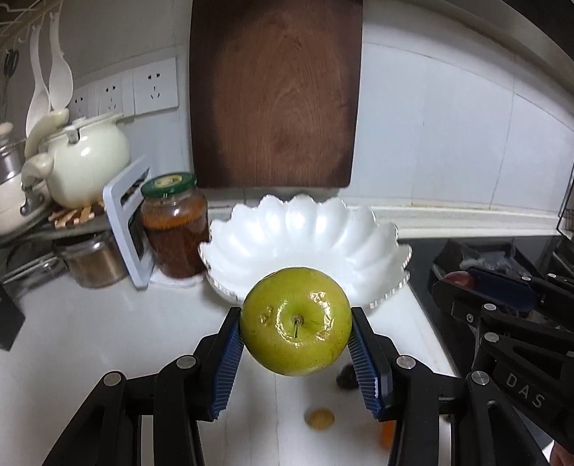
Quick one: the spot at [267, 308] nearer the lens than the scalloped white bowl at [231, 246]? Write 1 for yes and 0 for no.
1
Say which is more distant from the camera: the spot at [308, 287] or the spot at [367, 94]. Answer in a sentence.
The spot at [367, 94] is further.
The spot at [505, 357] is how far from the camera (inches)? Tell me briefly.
About 2.4 inches.
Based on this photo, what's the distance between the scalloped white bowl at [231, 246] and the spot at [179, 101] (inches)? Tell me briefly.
~10.3 inches
